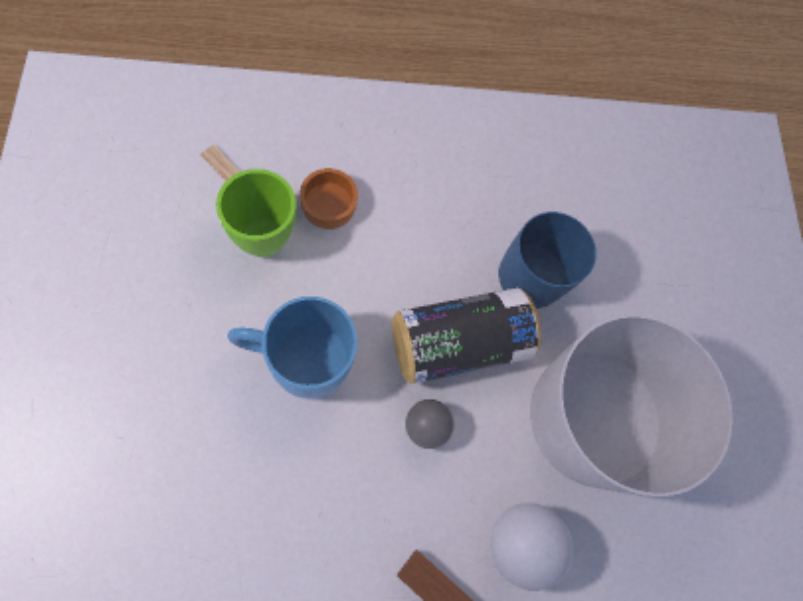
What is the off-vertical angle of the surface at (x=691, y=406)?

5°

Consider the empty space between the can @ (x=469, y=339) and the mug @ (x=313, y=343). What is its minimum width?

4 centimetres

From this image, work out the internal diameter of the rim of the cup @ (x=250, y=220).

6 centimetres

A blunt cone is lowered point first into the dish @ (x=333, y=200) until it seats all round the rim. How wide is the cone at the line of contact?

5 centimetres

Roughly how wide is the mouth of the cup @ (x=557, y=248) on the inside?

7 centimetres

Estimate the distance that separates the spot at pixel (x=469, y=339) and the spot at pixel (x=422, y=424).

8 centimetres

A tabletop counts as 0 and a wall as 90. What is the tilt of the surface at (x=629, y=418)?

0°

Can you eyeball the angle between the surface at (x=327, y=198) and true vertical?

90°

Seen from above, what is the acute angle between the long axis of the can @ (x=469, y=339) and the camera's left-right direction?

13°

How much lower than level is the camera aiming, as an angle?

72°

